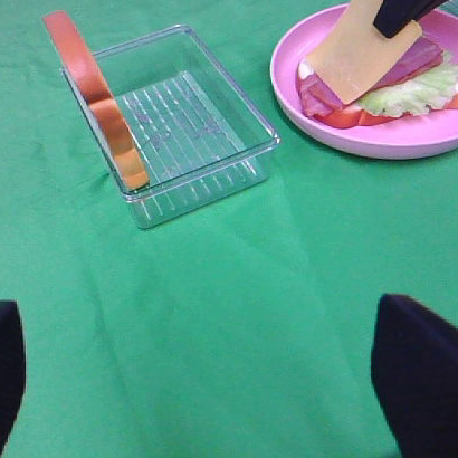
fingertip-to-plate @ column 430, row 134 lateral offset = 21 centimetres right
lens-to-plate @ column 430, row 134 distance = 48 centimetres
